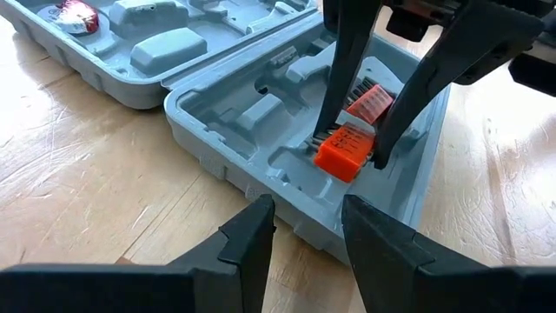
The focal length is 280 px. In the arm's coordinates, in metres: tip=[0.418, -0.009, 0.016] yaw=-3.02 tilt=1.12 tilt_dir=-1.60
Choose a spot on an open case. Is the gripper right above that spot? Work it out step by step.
Open case: pixel (217, 138)
Spot straight below the gripper: (300, 217)
Gap right in the image: about -0.039 m
Gap up in the image: about 0.031 m
Image right, in the arm's axes = (cos(yaw), sin(yaw)) = (cos(-3.02), sin(-3.02)) = (-0.993, -0.121)
Image up, in the arm's axes = (-sin(yaw), cos(yaw)) = (0.121, -0.993)
Move = gap right * image right + gap up * image up = -0.039 * (-0.993, -0.121) + 0.031 * (0.121, -0.993) = (0.042, -0.026) m
Target = tip + move = (0.418, -0.009) + (0.042, -0.026) = (0.460, -0.035) m
Length of the move = sqrt(0.042^2 + (-0.026)^2) = 0.049 m
Lined up (within 0.02 m)? 0.049 >= 0.02, so no
